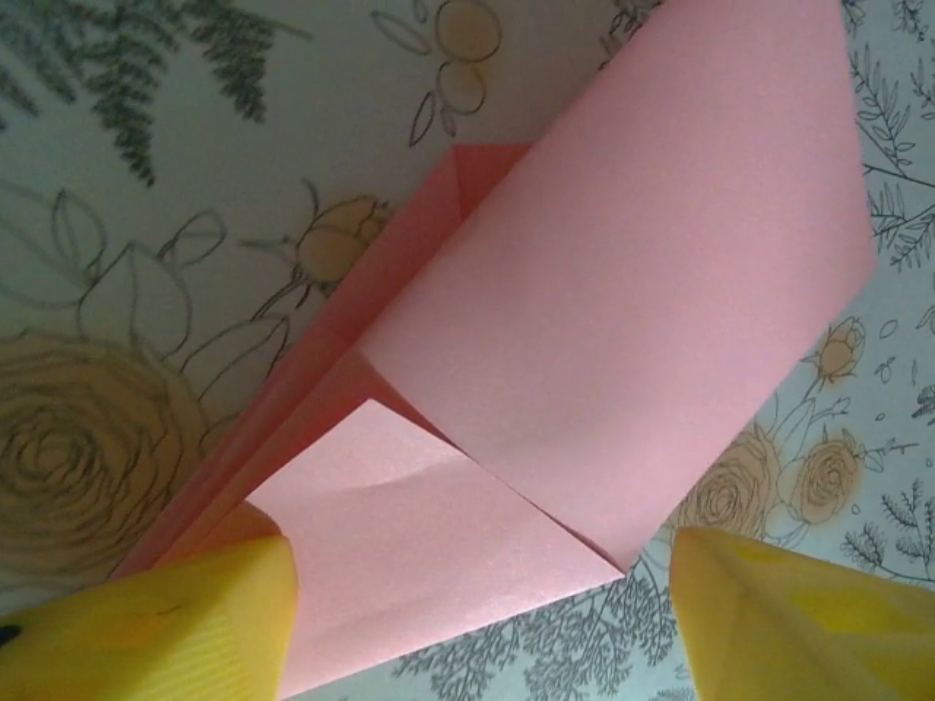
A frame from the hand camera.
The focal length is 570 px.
Operator: Please report the distance between the fingertips and the paper at (599, 324). Roughly is fine.
Robot: 5 cm
